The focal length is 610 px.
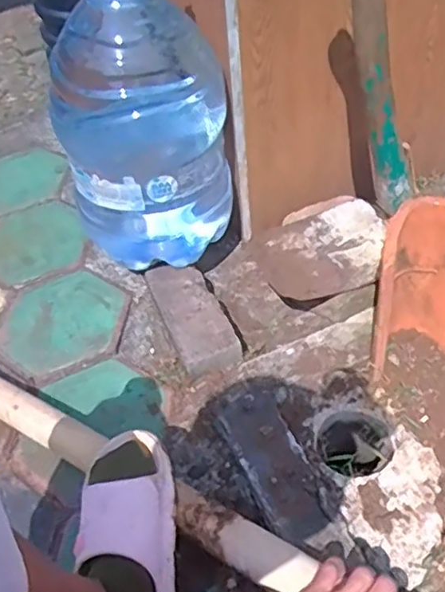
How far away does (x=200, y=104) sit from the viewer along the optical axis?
2.565 ft

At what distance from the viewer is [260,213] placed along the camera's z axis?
40.39 inches

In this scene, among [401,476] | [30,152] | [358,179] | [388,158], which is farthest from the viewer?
[30,152]

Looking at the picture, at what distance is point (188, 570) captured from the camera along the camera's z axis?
0.650m

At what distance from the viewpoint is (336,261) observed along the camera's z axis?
3.016 feet

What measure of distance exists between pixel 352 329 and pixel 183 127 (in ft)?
1.238

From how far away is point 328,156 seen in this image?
986 millimetres

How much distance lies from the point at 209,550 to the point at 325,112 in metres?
0.637

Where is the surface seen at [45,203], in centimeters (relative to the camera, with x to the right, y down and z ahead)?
(-34.1, -17.9, 116.4)

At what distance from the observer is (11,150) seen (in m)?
1.284

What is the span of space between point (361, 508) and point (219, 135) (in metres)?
0.510

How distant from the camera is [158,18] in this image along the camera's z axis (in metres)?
0.773

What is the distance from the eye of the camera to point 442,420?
2.566 ft

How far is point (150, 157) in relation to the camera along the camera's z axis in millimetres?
820

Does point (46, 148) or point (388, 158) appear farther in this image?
point (46, 148)

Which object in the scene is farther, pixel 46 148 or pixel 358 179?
pixel 46 148

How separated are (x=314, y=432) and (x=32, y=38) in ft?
4.493

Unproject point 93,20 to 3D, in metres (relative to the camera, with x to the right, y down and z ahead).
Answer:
(-0.157, -0.337, 0.722)

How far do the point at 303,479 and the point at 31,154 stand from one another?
0.889m

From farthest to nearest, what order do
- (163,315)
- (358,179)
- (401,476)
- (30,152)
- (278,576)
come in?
(30,152) > (358,179) > (163,315) > (401,476) > (278,576)

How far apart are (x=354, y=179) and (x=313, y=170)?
0.293 ft

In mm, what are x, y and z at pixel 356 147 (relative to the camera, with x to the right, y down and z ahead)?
(224, -249, 996)

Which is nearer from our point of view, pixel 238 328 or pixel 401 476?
pixel 401 476
